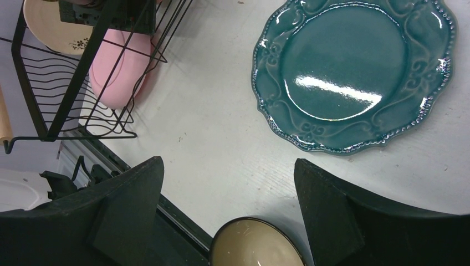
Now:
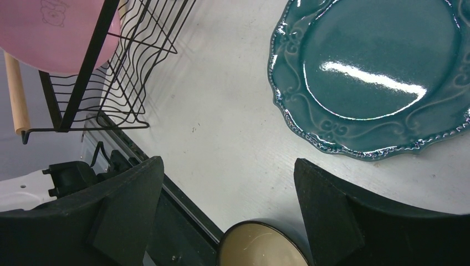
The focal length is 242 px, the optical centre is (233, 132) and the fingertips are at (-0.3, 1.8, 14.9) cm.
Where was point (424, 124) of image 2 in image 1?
[386, 121]
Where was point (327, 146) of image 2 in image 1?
[307, 145]
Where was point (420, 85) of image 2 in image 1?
[381, 89]
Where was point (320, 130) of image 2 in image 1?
[301, 131]
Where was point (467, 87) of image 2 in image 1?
[416, 89]
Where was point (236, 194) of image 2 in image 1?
[224, 198]
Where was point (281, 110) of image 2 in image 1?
[265, 115]
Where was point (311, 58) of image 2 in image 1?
[289, 69]
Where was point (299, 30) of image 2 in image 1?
[277, 45]
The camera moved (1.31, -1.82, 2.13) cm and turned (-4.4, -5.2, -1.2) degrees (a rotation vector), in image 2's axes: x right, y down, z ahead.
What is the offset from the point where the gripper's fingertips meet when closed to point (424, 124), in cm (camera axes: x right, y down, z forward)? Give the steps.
Same point in image 1: (386, 121)
Lens distortion: small
Without the rotation = (386, 121) rotated by (4.4, 5.2, 1.2) degrees = (420, 105)
Disparity in y = 105 − 124 = -19 px
Pixels from centre = 105 − 132 = -27 px
Depth = (focal length × move down − pixels from centre × move ahead) / disparity = (242 × (-1.82) − (-27) × 2.13) / (-19) = (-440.44 − (-57.51)) / (-19) = -382.93 / (-19) = 20.2 cm
Right of the camera ≈ 16.3 cm
Down from the camera ≈ -0.7 cm
From the fingertips = (right, down, depth) − fingertips = (16.3, -0.7, 20.2) − (-0.3, 1.8, 14.9) = (16.6, -2.5, 5.3) cm
Between the fingers? no
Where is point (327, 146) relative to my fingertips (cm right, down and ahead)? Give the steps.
Same point in image 1: (307, 145)
Lens distortion: small
Without the rotation = (307, 145) rotated by (4.4, 5.2, 1.2) degrees = (332, 128)
Disparity in y = 128 − 146 = -18 px
Pixels from centre = 128 − 132 = -4 px
Depth = (focal length × move down − pixels from centre × move ahead) / disparity = (242 × (-1.82) − (-4) × 2.13) / (-18) = (-440.44 − (-8.52)) / (-18) = -431.92 / (-18) = 24.0 cm
Right of the camera = (x − centre x) × depth / focal length = (327 − 233) × 24.0 / 242 = 9.3 cm
Down from the camera = (y − centre y) × depth / focal length = (146 − 132) × 24.0 / 242 = 1.4 cm
From the fingertips = (right, down, depth) − fingertips = (9.3, 1.4, 24.0) − (-0.3, 1.8, 14.9) = (9.6, -0.4, 9.1) cm
Between the fingers? no
